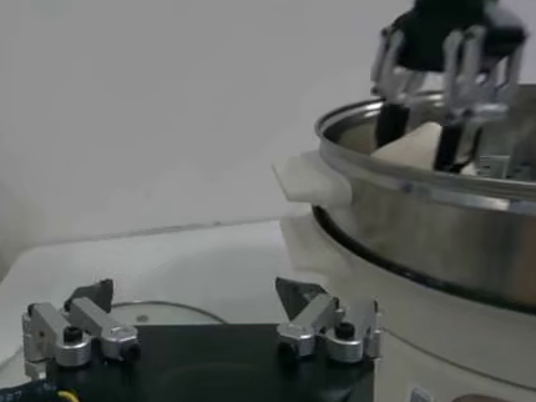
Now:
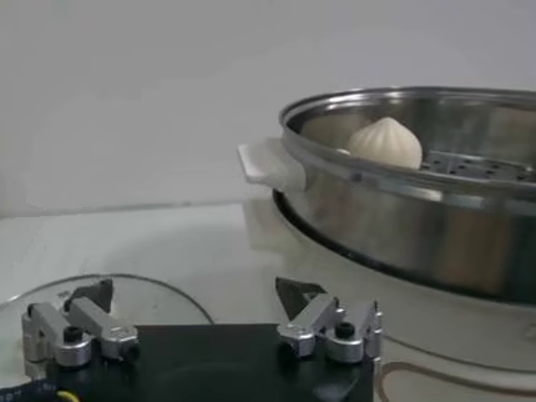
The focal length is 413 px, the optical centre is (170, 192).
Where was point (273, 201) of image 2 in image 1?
[314, 218]
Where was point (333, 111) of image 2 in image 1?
[372, 118]
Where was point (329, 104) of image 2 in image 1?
[368, 111]
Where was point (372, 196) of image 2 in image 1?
[431, 208]
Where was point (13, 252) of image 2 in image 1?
[42, 282]
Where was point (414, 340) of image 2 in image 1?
[493, 369]
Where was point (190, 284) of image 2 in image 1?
[226, 309]
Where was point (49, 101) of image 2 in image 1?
[72, 128]
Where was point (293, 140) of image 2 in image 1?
[332, 151]
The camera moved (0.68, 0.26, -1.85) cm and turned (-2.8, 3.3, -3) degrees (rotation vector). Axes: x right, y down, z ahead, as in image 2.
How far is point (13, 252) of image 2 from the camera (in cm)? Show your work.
Match in image 1: (42, 282)
Lens distortion: small
Corrected for the turn = (42, 282) rotated by (2.8, -3.3, 3) degrees = (13, 255)
Parallax in y = 255 - 252 = 3 px, too small to triangulate
Estimated depth: about 61.2 cm
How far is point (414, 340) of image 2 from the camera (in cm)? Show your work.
Match in image 1: (493, 369)
Lens distortion: small
Corrected for the turn = (493, 369) rotated by (2.8, -3.3, 3) degrees = (442, 354)
Parallax in x = 442 - 414 = 28 px
Pixels from centre = 442 - 170 = 272 px
Depth = (focal length * move right - pixels from centre * move ahead) / parallax = (413 * 0.68 - 272 * (-1.85)) / 28 = (280.84 - (-503.2)) / 28 = 784.04 / 28 = 28.0 cm
